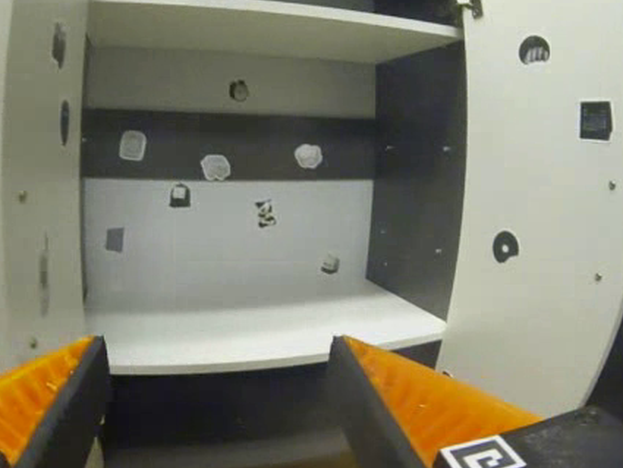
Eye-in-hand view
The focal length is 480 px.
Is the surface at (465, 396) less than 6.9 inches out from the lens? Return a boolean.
True
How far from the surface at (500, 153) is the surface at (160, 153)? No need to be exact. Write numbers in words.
Nineteen inches.
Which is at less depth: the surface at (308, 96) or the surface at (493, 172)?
The surface at (493, 172).
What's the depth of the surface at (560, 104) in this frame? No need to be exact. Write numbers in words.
Sixteen inches.
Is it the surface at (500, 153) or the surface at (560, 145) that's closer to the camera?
The surface at (560, 145).
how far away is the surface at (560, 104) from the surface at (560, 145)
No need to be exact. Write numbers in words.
Two inches.
